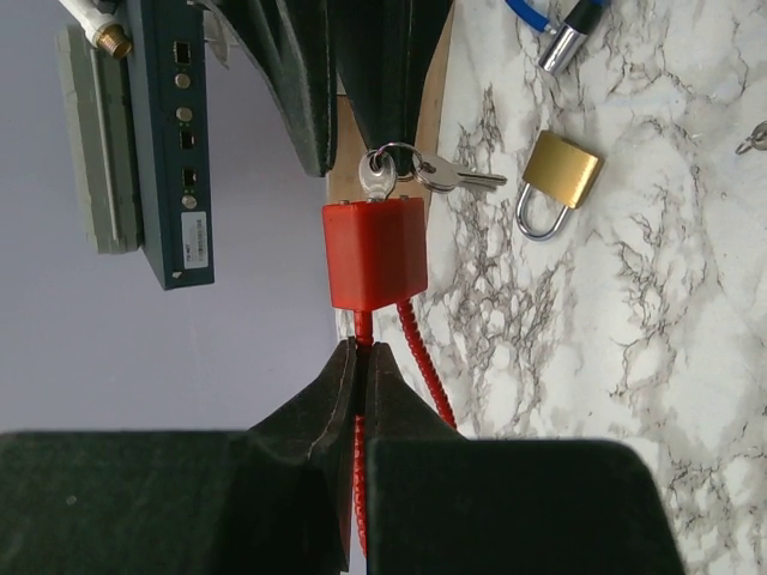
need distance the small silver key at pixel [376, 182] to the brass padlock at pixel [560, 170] Roughly 34.6 centimeters
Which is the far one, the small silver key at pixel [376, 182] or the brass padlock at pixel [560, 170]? The brass padlock
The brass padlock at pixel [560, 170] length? Roughly 10.2 centimeters
